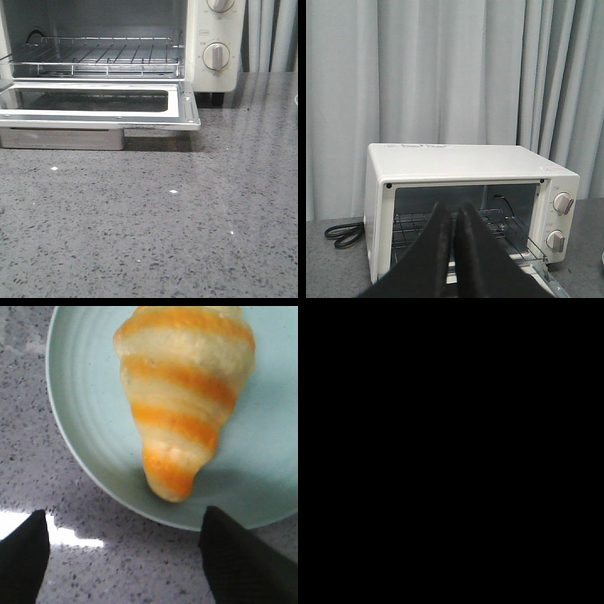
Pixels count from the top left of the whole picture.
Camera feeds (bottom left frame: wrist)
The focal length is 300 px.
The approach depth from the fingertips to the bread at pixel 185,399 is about 64 millimetres.
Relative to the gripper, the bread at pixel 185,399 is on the right.
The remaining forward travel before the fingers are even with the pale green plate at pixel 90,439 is 88 millimetres.
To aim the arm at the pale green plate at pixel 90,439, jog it 24 millimetres left and 8 millimetres up.
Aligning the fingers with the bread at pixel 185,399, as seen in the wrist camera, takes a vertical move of 38 millimetres up.
